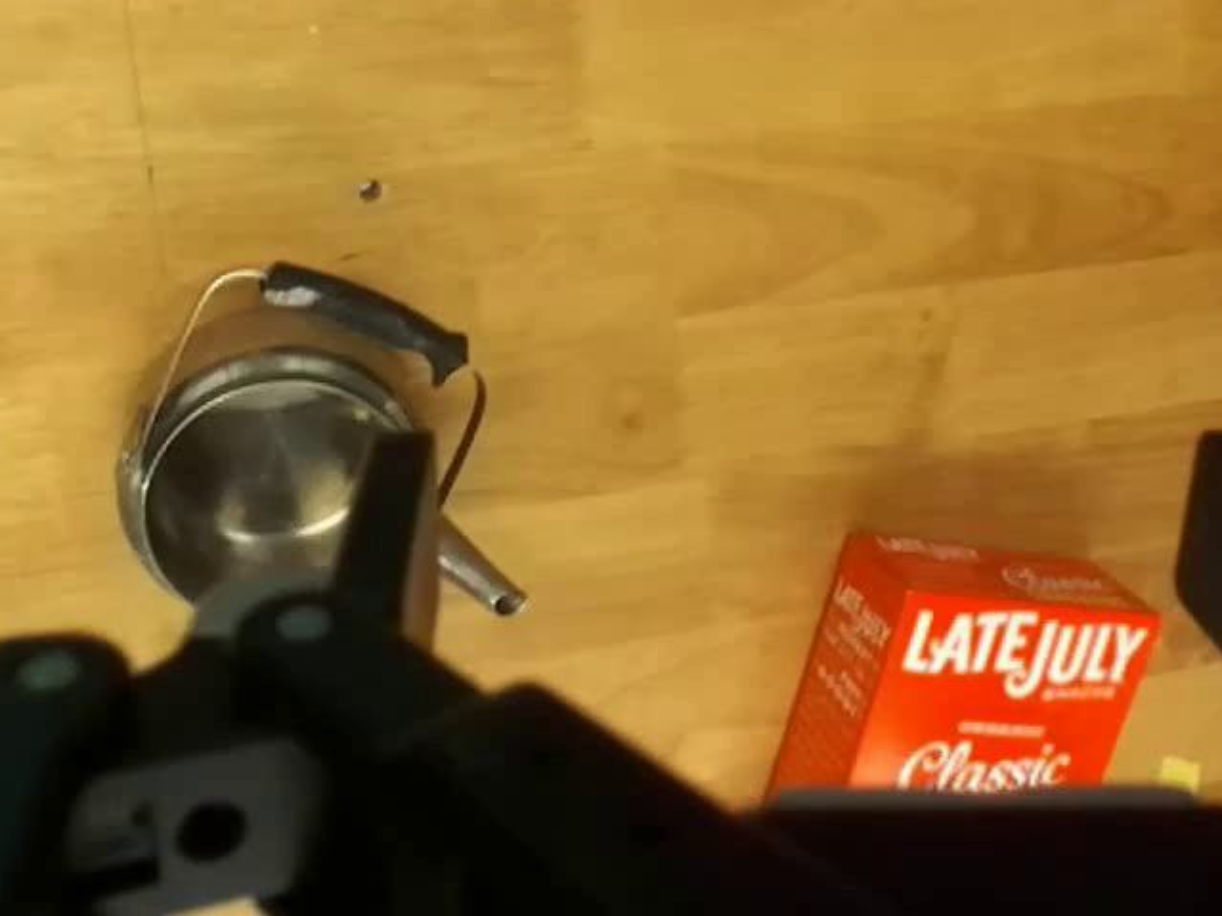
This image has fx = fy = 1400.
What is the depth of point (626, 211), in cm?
56.1
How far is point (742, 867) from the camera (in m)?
0.080
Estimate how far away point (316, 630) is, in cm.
11.2
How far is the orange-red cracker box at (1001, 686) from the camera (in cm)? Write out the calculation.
Physical size ≈ 14.3 cm
Edges: (807, 661), (1129, 704)
Size in the image = √((1129 - 807)² + (704 - 661)²) = 325 px
Distance from the camera = focal length × physical size / size in the image = 1400 × 14.3 / 325 = 61.6 cm
